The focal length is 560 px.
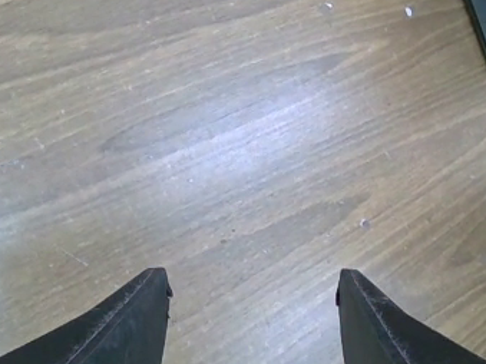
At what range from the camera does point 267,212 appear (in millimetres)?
305

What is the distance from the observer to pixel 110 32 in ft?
0.947

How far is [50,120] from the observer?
0.273 m

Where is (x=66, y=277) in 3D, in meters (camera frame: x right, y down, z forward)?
(-0.082, 0.045, 0.266)

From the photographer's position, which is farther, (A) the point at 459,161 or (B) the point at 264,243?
(A) the point at 459,161

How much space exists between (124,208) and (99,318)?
0.175 metres

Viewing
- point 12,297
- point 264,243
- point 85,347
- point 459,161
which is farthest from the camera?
point 459,161

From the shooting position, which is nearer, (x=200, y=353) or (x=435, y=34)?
(x=200, y=353)

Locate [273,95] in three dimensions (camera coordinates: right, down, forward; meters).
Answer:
(0.017, -0.048, 0.316)

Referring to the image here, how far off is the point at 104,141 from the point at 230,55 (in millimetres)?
84

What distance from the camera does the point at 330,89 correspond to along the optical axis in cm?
32.9

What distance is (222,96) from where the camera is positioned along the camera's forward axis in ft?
1.001

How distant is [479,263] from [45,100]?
27.3 cm

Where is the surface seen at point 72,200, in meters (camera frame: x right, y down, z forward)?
(-0.081, 0.009, 0.271)

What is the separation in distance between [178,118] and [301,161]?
73 millimetres

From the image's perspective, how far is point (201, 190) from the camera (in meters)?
0.294

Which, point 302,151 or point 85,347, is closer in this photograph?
point 85,347

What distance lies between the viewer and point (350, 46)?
33.8 centimetres

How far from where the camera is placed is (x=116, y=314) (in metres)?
0.109

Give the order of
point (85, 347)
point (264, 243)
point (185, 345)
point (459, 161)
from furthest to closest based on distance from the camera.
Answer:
point (459, 161) → point (264, 243) → point (185, 345) → point (85, 347)

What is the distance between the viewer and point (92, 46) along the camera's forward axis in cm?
28.4

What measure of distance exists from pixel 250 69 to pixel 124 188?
0.314 ft

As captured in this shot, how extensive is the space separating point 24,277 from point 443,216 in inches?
9.57
